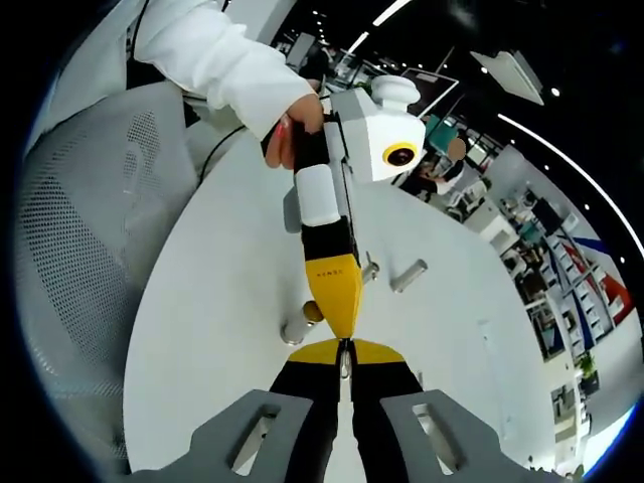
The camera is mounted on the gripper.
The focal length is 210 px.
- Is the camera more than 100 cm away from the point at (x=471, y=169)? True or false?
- True.
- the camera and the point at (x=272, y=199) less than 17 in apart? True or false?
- True.
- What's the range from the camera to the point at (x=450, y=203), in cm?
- 235.3 cm.
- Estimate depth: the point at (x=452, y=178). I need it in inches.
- 80.9 in.
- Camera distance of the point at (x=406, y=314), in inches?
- 11.8 in.
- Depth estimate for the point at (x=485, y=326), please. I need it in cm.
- 38.9 cm.
